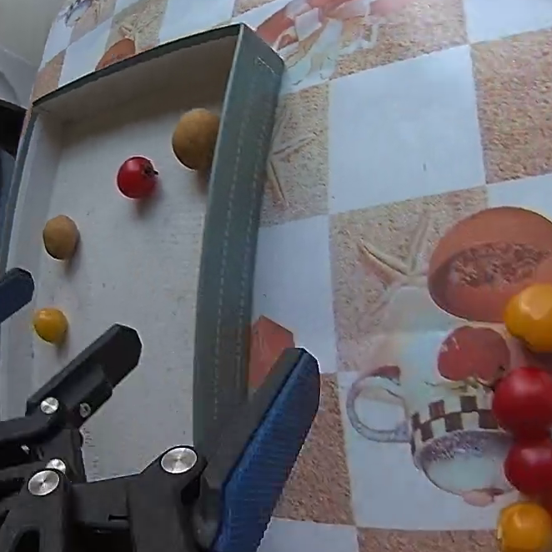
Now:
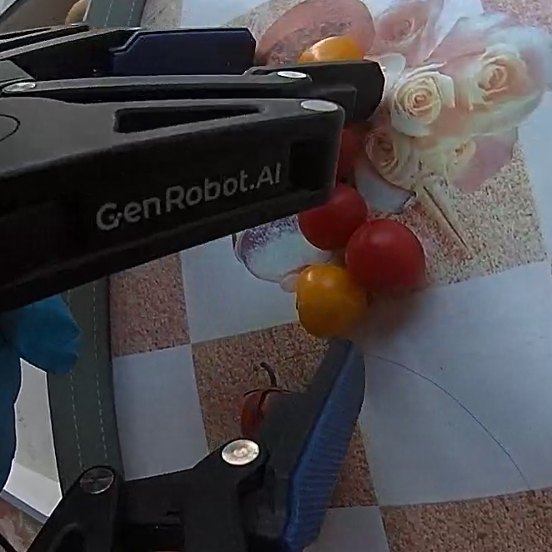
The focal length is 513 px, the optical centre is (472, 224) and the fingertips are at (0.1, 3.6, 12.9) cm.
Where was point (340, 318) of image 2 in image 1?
out of view
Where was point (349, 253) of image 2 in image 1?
out of view
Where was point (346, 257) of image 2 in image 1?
[549, 506]
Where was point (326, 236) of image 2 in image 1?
[530, 484]
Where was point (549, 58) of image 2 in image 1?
out of view
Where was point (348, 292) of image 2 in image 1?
[544, 532]
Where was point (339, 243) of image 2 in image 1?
[540, 491]
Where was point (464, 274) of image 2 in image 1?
out of view
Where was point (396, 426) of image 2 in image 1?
out of view
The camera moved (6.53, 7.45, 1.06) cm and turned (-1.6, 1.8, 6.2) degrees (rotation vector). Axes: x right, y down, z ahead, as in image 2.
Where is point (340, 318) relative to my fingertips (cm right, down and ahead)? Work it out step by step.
In image 1: out of view, so can't triangulate
Depth by eye ≈ 13.6 cm
Right of the camera = (x − centre x) × depth ÷ focal length = (340 − 472) × 13.6 ÷ 513 = -3.5 cm
Down from the camera = (y − centre y) × depth ÷ focal length = (318 − 224) × 13.6 ÷ 513 = 2.5 cm
From the fingertips = (right, down, depth) − fingertips = (-3.5, 2.5, 13.6) − (0.1, 3.6, 12.9) = (-3.6, -1.1, 0.7) cm
Between the fingers? maybe
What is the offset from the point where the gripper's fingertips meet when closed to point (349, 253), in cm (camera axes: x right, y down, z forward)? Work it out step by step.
In image 1: out of view, so can't triangulate
Depth by eye ≈ 13.6 cm
Right of the camera = (x − centre x) × depth ÷ focal length = (349 − 472) × 13.6 ÷ 513 = -3.3 cm
Down from the camera = (y − centre y) × depth ÷ focal length = (253 − 224) × 13.6 ÷ 513 = 0.8 cm
From the fingertips = (right, down, depth) − fingertips = (-3.3, 0.8, 13.6) − (0.1, 3.6, 12.9) = (-3.4, -2.8, 0.7) cm
Between the fingers? no
